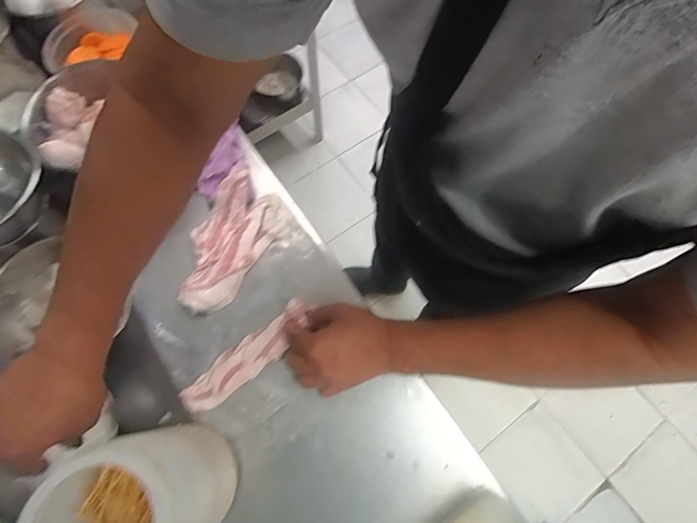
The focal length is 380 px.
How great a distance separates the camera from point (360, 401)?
1.610 feet

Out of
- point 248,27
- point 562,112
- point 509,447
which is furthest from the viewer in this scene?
point 509,447

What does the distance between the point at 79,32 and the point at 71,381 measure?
0.569 meters

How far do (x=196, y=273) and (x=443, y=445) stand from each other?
401 millimetres

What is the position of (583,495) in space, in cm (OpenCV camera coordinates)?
(72.9, 72.6, 116.8)

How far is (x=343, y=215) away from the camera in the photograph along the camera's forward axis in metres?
1.465

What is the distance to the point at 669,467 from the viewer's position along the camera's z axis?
52.45 inches

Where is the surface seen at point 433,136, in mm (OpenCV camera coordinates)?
(65, -95, 287)

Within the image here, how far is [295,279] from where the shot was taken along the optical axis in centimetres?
54.5

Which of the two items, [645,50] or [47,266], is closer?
[645,50]

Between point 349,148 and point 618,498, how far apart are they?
160.3cm

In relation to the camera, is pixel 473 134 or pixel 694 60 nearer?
pixel 694 60

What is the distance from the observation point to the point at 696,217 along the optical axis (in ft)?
0.676

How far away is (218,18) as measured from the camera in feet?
0.746

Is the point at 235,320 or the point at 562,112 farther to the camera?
the point at 235,320

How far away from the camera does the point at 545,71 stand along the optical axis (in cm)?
18.3

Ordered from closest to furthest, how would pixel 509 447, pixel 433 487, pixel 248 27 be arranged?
pixel 248 27 < pixel 433 487 < pixel 509 447

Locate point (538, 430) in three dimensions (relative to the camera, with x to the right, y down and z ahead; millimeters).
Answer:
(629, 562, 1248)

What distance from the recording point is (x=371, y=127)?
1564 mm

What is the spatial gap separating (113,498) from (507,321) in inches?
16.52

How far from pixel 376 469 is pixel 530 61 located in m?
0.457

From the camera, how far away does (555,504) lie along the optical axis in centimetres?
115.0

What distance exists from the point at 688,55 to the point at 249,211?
0.504 metres
